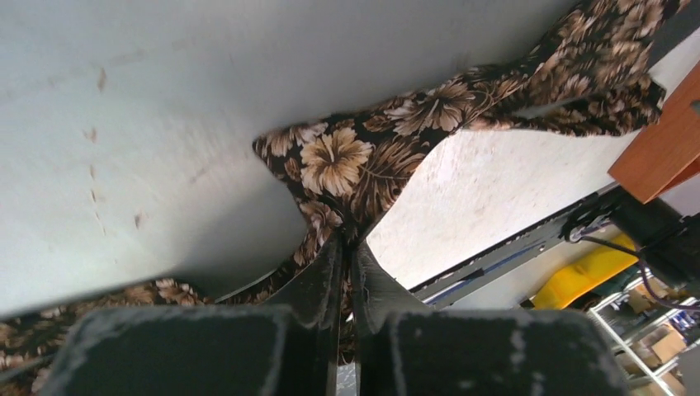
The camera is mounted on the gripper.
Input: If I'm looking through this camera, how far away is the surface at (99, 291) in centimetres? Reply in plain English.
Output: It's 16.0 cm away.
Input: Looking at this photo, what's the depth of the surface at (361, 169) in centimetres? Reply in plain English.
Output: Around 13.6 cm.
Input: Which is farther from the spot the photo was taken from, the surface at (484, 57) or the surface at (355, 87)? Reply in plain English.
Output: The surface at (484, 57), by depth.
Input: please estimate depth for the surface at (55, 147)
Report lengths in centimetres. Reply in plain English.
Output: About 10.6 cm from the camera.
